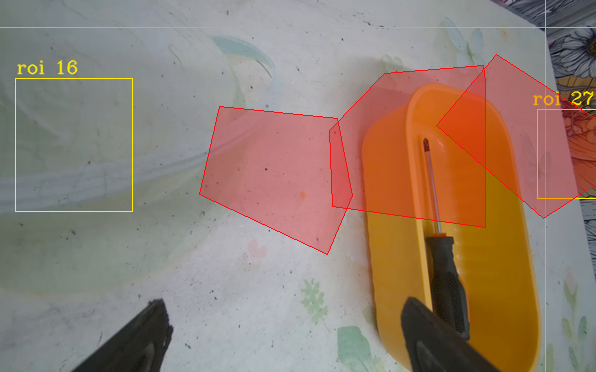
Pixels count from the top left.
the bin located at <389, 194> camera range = 20.5 cm
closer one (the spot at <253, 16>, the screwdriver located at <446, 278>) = the spot at <253, 16>
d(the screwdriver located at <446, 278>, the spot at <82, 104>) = 33.7 cm
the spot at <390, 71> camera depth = 28.8 cm
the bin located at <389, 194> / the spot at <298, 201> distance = 7.7 cm
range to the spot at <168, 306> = 15.6 cm
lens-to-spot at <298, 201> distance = 21.0 cm
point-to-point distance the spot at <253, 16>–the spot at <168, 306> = 22.9 cm
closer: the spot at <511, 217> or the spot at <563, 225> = the spot at <511, 217>
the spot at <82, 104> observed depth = 14.5 cm
